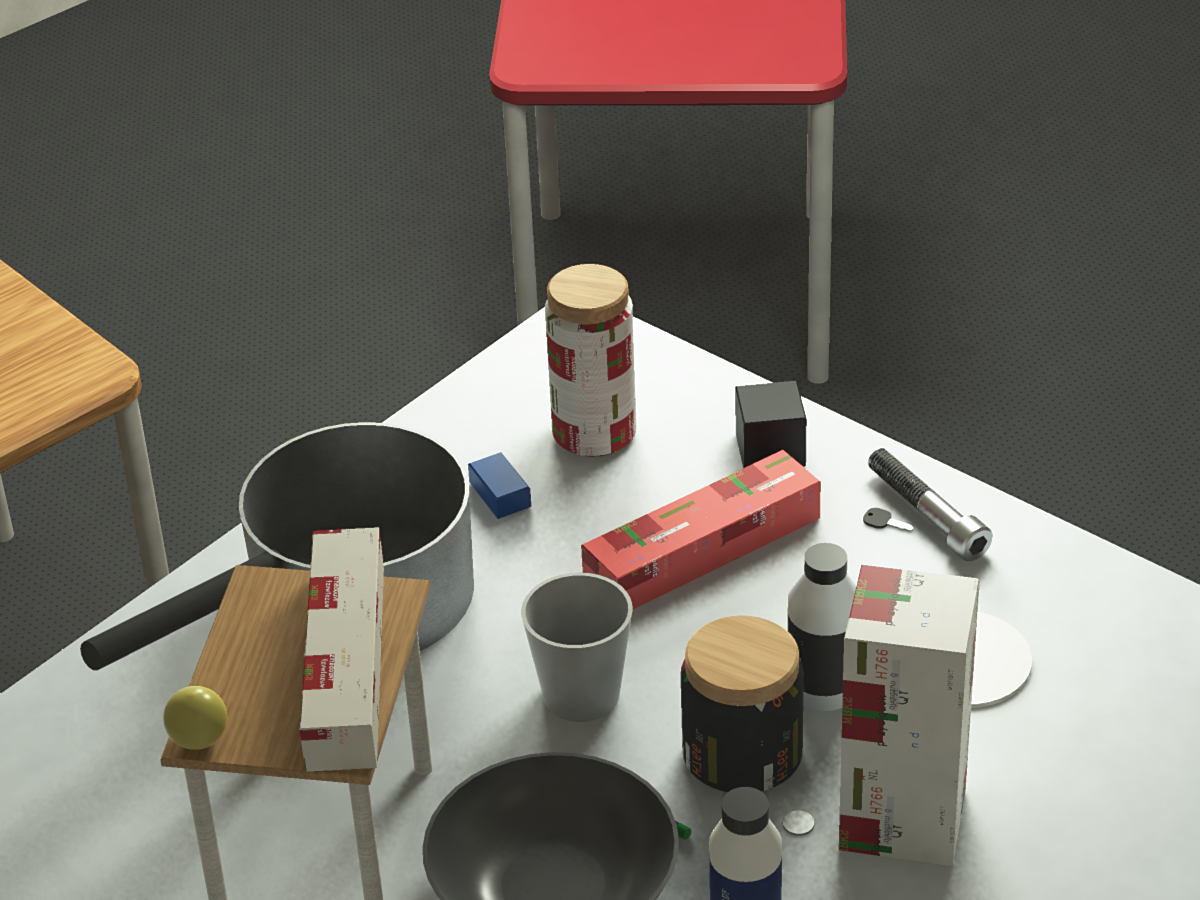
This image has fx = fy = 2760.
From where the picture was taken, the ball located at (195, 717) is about 1.71 metres away.
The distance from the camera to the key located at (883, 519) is 2.13 metres.
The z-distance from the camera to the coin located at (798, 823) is 1.89 metres.
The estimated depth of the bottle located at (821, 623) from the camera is 1.92 metres.
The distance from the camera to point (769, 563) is 2.10 metres.
